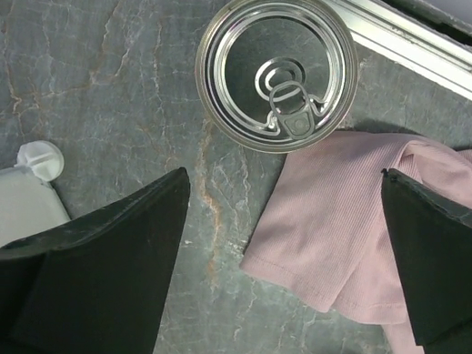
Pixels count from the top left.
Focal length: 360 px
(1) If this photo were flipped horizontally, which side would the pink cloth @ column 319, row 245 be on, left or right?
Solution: left
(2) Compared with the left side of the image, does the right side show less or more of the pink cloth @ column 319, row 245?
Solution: more
